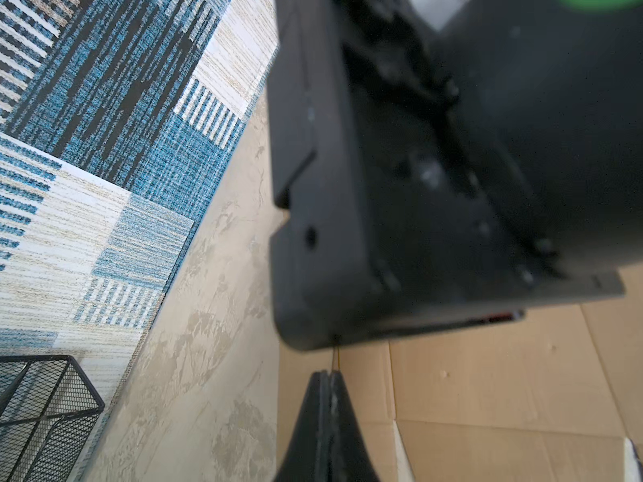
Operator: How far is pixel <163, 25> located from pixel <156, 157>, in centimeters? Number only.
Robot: 18.8
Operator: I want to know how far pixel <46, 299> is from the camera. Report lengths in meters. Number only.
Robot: 0.384
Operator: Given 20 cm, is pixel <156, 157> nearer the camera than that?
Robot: No
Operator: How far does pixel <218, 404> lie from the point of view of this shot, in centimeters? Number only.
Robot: 34.6
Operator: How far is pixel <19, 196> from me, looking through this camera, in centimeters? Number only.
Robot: 34.1
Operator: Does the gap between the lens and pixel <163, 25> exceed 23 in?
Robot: No
